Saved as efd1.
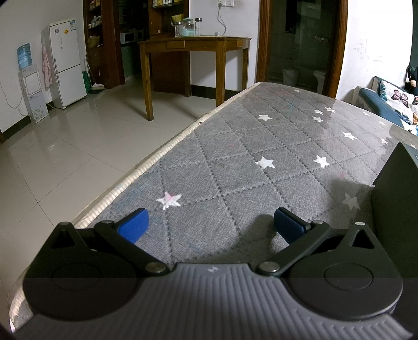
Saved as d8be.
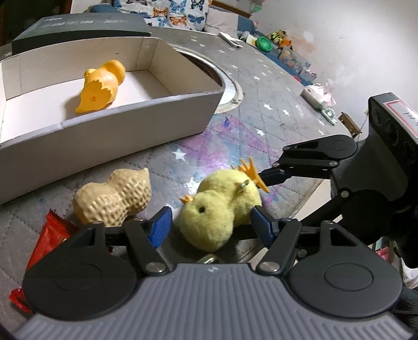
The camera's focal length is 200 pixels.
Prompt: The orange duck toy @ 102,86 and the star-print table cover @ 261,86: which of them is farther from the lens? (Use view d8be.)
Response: star-print table cover

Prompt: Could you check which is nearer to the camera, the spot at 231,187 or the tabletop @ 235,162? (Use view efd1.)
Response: spot at 231,187

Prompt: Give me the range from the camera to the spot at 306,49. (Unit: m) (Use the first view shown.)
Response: 2.59

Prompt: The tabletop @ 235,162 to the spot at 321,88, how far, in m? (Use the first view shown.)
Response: 2.69

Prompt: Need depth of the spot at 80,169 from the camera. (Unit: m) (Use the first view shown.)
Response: 1.16

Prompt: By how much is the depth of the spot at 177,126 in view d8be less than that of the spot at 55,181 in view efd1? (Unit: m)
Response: 0.83

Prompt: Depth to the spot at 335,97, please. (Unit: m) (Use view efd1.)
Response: 1.57

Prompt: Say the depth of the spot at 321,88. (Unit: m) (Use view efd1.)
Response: 2.21

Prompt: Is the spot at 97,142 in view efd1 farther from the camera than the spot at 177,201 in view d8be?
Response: yes

